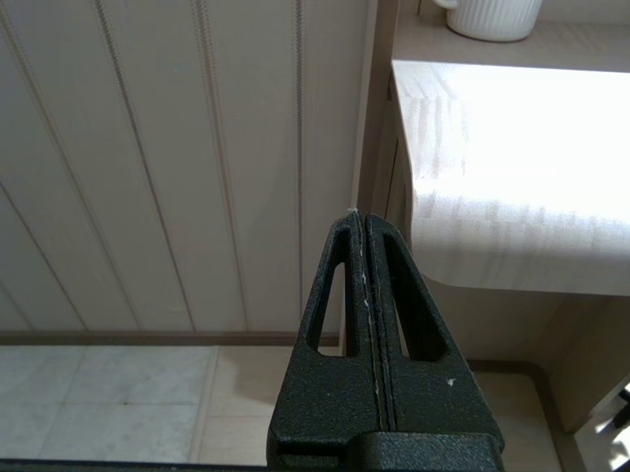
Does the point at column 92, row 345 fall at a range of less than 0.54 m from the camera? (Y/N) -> N.
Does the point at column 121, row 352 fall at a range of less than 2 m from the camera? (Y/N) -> Y.
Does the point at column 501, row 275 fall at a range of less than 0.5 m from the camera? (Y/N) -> Y.
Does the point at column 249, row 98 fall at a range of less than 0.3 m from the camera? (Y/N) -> N.
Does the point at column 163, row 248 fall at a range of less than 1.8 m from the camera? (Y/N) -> Y.
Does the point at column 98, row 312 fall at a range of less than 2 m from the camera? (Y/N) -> Y.
